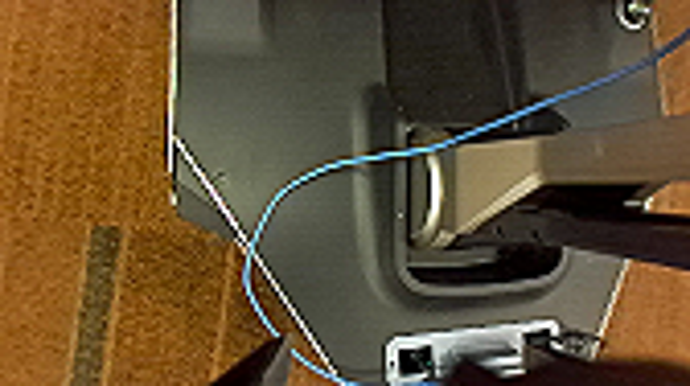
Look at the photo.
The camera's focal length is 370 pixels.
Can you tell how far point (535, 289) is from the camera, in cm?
Point (535, 289) sits about 44.8 cm away.
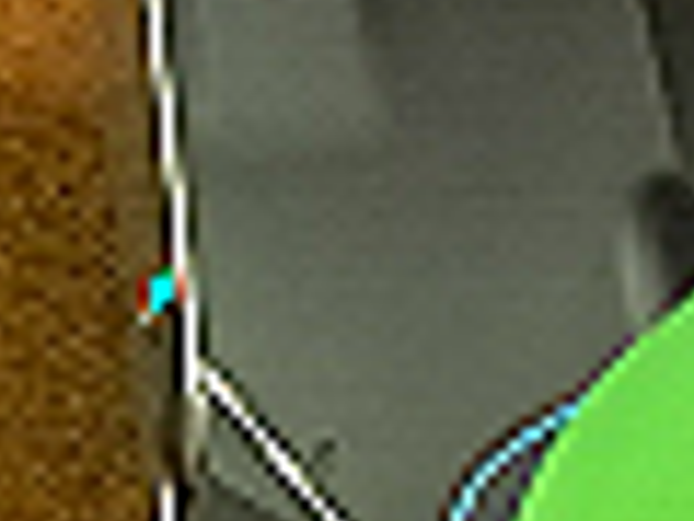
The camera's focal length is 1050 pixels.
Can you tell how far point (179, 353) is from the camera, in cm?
Point (179, 353) sits about 43.2 cm away.
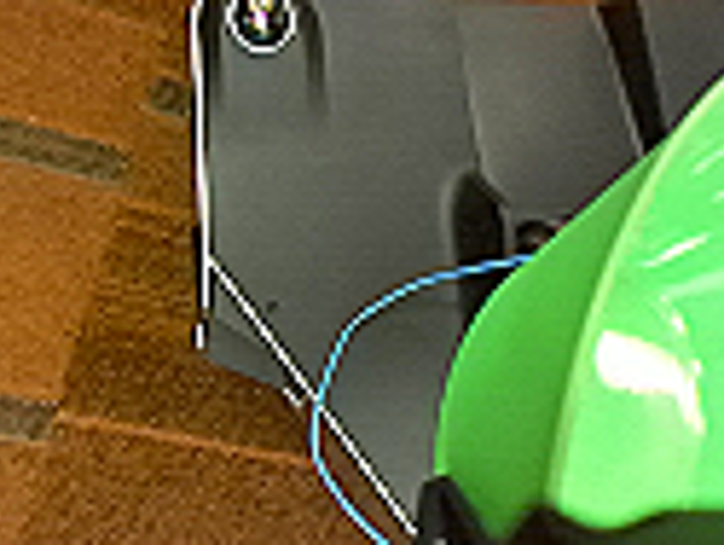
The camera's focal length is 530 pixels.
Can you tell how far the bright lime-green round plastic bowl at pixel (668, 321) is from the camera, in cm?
The bright lime-green round plastic bowl at pixel (668, 321) sits about 17.6 cm away.
